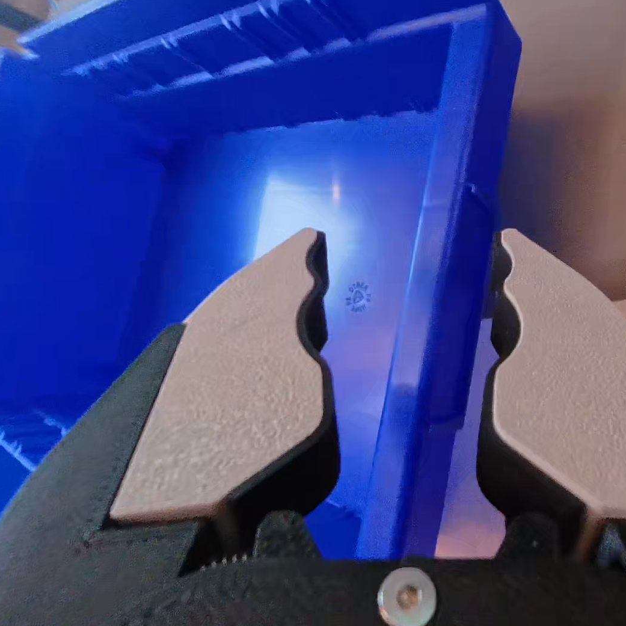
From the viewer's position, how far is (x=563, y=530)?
0.063 metres

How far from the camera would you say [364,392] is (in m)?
0.207

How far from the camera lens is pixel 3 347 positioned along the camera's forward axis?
0.316 metres

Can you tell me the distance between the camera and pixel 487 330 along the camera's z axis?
18.7 cm

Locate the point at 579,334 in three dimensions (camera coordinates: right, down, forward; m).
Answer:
(0.050, 0.004, 0.083)

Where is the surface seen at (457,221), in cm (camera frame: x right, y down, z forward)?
(4.2, -2.6, 12.9)

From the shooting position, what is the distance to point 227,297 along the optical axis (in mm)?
105

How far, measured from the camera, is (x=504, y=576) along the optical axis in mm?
51

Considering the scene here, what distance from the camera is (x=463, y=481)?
0.191m

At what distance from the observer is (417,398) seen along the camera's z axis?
0.428 ft

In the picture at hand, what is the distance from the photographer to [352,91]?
20.2cm

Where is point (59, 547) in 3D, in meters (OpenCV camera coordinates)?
(-0.028, 0.027, 0.068)
